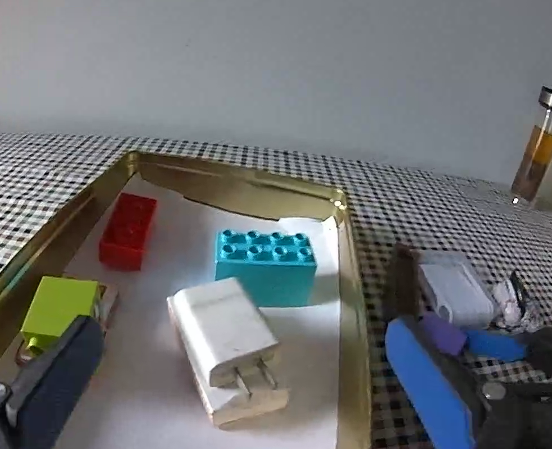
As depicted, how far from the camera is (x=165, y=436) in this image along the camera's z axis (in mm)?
138

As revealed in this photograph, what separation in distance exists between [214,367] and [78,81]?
45.1 cm

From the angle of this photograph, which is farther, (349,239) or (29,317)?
(349,239)

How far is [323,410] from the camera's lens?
167 mm

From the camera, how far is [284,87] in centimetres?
44.1

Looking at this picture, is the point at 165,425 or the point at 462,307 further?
the point at 462,307

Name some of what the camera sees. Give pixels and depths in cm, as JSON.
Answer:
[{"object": "gold tray", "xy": [352, 286], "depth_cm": 20.6}]

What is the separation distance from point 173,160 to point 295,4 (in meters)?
0.270

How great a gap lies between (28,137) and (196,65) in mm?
271

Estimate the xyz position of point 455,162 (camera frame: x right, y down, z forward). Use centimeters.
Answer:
(30.8, -10.4, 52.4)

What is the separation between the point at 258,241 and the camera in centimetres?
21.7

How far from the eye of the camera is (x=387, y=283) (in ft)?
0.857

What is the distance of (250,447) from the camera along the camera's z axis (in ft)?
0.470

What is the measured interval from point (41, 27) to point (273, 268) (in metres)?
0.469

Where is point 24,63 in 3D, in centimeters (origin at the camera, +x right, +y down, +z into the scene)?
(-36.8, -24.2, 36.7)

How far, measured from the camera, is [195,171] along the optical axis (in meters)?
0.293

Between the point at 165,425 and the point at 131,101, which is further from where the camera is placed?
the point at 131,101

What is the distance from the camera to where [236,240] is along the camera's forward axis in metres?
0.215
